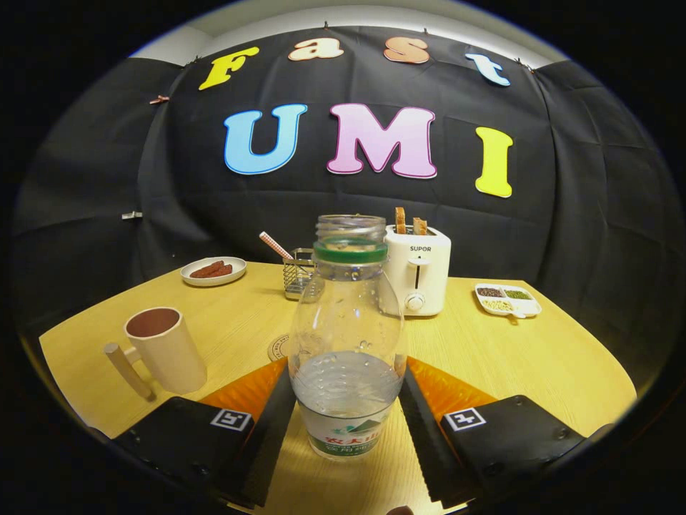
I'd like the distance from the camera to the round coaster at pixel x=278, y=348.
About 297 mm
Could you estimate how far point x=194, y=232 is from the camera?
About 806 mm
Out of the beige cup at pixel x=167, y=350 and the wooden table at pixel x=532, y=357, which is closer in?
The beige cup
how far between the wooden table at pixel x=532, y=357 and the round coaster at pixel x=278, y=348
About 389 mm
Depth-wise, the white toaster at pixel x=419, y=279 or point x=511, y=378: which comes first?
Point x=511, y=378
